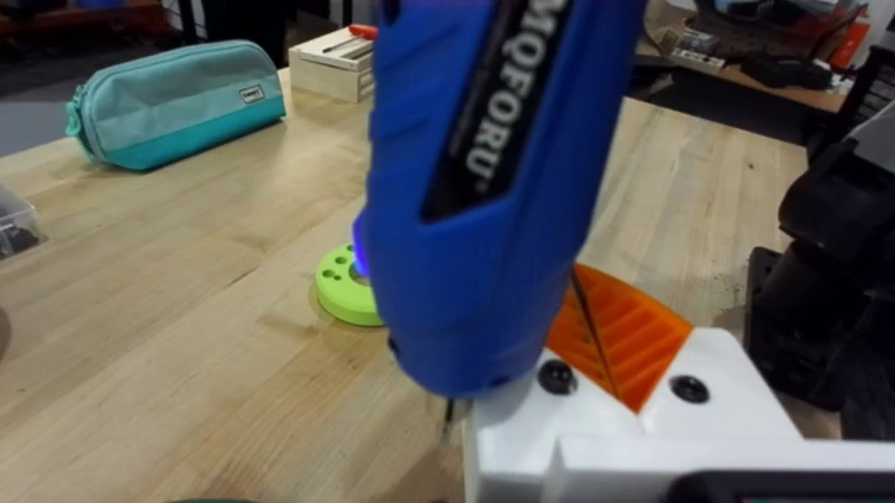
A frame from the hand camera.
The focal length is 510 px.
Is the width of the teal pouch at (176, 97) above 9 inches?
no
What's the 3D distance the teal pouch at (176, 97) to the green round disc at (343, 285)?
12.1 inches
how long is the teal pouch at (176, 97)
8.9 inches
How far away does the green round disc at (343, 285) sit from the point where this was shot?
15.4 inches
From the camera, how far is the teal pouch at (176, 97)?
20.8 inches
